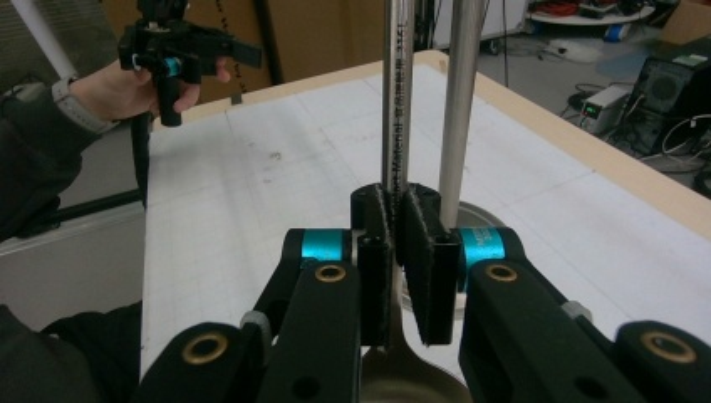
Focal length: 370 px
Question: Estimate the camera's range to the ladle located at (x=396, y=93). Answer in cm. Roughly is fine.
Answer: About 9 centimeters

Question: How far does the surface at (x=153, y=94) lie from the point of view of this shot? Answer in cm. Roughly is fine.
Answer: About 43 centimeters

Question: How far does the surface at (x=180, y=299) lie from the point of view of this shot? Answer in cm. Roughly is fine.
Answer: About 34 centimeters

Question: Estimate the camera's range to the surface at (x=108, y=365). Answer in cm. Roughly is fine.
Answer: About 35 centimeters

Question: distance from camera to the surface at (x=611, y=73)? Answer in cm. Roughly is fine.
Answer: About 217 centimeters

